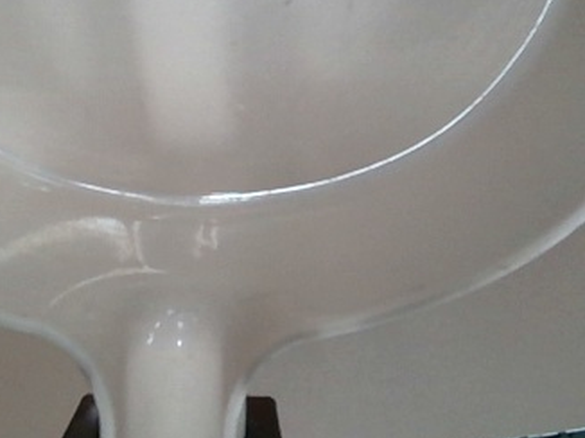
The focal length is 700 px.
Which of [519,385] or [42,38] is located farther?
[519,385]

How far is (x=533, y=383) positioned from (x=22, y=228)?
472mm

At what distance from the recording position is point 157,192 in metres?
0.189

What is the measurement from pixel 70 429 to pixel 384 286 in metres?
0.074

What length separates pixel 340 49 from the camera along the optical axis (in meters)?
0.184

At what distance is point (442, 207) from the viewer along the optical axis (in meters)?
0.170

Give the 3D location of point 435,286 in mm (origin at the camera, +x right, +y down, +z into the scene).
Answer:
(30, 14, 153)

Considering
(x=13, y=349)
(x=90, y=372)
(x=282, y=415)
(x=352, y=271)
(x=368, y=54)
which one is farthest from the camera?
(x=282, y=415)

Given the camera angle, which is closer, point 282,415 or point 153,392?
point 153,392

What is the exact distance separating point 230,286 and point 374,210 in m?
0.041

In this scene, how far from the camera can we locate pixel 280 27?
18.3 cm

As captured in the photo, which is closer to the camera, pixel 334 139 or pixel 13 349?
pixel 334 139

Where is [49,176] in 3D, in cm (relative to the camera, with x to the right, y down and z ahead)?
(-6.6, -1.1, 18.3)

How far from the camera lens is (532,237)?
15.1 centimetres

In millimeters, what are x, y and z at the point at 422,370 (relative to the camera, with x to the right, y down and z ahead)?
(96, 113, 537)

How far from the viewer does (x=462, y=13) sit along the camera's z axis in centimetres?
18.2

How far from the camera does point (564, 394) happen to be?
55.7 cm

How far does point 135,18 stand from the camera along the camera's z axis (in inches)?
7.11

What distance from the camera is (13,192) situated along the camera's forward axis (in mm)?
173

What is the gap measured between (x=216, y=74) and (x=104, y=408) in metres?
0.091

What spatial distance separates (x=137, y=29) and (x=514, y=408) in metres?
0.480

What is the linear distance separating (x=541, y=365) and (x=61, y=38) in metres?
0.459

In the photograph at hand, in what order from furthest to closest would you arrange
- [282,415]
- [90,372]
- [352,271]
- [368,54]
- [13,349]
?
[282,415] > [13,349] > [368,54] > [352,271] > [90,372]
